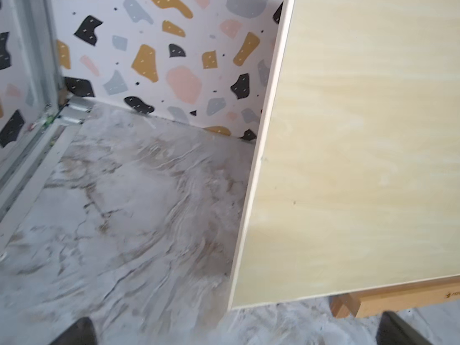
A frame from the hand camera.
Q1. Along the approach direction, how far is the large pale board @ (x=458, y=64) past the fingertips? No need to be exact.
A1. ~17cm.

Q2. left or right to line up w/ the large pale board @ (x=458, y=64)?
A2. Right.

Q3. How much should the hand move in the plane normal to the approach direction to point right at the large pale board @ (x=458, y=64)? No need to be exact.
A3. Right by 17cm / up by 6cm.

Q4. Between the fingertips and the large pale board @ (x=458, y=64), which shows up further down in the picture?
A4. The fingertips.

